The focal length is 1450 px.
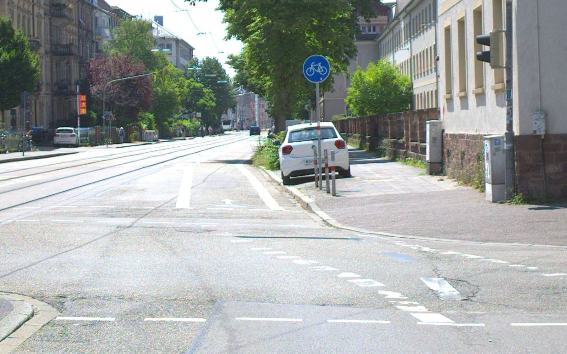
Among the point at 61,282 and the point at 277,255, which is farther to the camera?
the point at 277,255

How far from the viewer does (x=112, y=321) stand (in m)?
11.2

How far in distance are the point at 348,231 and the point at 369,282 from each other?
7435 millimetres

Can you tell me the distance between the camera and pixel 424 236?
20.3 meters

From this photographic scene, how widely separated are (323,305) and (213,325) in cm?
154

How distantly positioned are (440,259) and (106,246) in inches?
169

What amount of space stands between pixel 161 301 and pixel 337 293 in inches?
66.0

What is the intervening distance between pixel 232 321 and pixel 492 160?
57.1 feet

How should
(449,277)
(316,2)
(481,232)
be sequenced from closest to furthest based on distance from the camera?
(449,277), (481,232), (316,2)

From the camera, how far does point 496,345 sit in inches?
407

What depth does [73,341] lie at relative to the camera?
10.2 metres

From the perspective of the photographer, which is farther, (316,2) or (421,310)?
(316,2)

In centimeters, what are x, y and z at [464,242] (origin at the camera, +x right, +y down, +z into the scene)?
(243, 88, 1949)

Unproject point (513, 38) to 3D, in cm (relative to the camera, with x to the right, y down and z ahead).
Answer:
(409, -246, 2578)

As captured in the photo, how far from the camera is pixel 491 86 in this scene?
28.5 m

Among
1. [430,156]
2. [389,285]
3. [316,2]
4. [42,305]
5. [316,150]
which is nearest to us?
[42,305]

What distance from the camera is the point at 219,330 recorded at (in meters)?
10.8

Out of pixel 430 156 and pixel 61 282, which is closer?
pixel 61 282

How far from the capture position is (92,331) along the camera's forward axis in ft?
35.4

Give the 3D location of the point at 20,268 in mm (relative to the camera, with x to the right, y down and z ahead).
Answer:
(-2688, 935, 14872)

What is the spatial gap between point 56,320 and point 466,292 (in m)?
4.03

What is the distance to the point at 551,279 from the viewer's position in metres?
14.2

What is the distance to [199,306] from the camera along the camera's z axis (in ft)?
39.3
